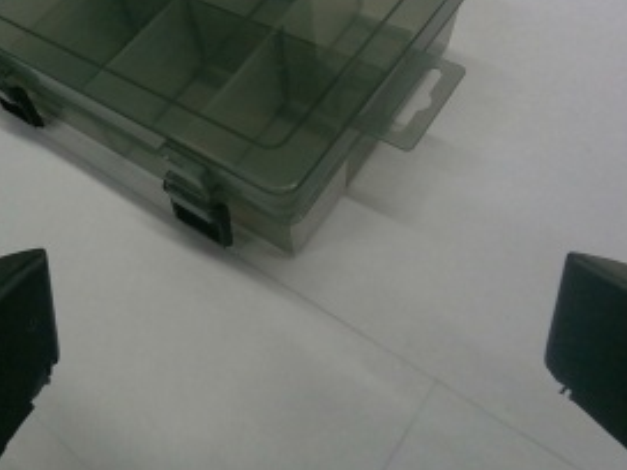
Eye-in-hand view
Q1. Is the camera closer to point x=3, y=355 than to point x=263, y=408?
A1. yes

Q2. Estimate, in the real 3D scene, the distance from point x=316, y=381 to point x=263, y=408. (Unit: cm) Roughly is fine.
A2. 2

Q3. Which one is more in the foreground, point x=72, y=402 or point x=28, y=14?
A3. point x=72, y=402

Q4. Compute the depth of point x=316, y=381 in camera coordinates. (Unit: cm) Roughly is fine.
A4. 17

